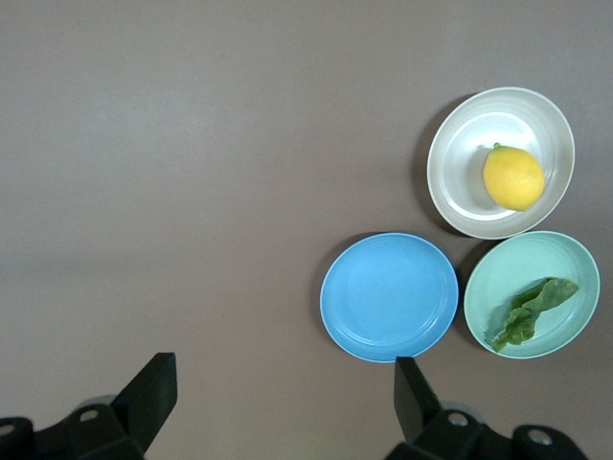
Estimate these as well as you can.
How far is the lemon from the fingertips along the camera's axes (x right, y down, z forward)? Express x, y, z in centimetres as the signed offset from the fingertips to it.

(26.3, -13.2, 28.9)

